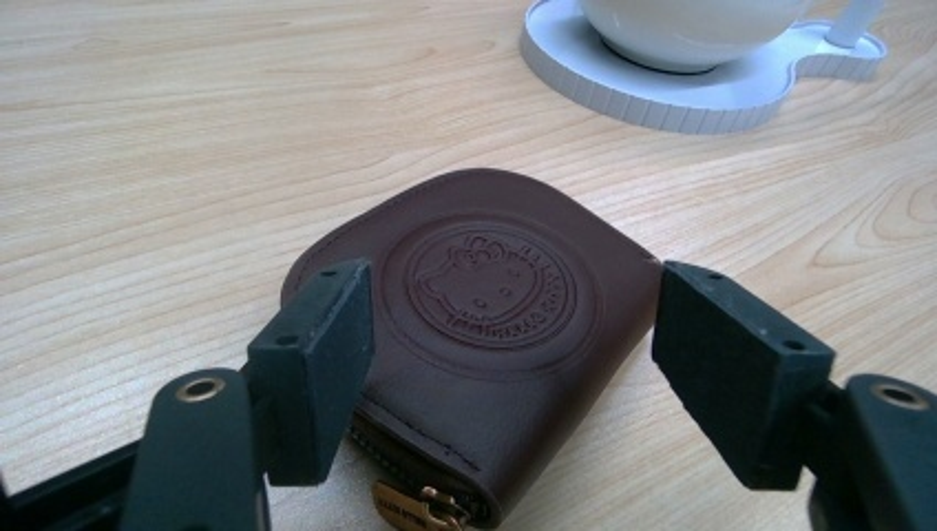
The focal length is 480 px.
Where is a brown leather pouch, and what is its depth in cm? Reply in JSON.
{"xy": [516, 284], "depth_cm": 13.9}
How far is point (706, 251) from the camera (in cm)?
19.9
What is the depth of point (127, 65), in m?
0.249
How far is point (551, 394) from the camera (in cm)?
11.7
